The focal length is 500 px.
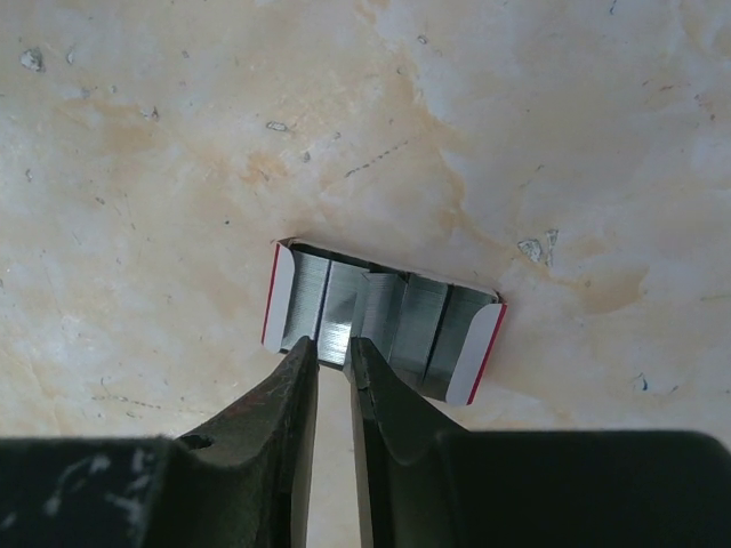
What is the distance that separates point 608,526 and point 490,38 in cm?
13.0

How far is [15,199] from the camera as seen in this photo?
0.177 metres

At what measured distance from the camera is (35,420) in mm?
216

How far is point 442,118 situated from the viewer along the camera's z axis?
0.466 ft

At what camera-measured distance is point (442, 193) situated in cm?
15.0

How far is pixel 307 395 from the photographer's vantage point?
113 mm

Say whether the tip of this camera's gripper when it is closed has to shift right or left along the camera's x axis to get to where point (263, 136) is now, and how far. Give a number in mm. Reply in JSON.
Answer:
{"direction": "left", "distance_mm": 23}

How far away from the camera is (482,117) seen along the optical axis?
140mm

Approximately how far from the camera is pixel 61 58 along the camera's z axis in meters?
0.155

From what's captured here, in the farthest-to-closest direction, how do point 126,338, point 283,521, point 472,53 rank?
point 126,338 > point 472,53 > point 283,521

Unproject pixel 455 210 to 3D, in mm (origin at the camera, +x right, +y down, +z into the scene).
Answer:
(27, -19, 151)

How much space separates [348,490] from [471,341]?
8.6 centimetres

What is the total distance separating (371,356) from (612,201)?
82 millimetres

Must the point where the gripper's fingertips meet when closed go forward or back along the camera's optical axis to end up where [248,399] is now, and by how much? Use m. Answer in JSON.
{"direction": "back", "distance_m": 0.054}

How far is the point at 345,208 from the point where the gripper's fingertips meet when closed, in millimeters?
43

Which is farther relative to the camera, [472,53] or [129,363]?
[129,363]

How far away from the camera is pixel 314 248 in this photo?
0.162 metres

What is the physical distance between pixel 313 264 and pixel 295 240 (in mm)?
12

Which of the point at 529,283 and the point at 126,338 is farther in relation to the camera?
the point at 126,338

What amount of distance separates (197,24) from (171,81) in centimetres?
1.9

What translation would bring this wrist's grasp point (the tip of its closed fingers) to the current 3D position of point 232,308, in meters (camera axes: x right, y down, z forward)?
(-0.039, -0.009, 0.028)

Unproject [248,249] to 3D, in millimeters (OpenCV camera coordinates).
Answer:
(-40, -8, 168)

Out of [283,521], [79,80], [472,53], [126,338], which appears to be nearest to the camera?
[283,521]

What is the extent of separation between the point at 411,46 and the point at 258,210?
2.69 inches

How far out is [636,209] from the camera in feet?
0.465

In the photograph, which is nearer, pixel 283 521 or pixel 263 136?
pixel 283 521

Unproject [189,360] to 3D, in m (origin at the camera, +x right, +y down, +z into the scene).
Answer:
(-0.068, 0.033, 0.189)
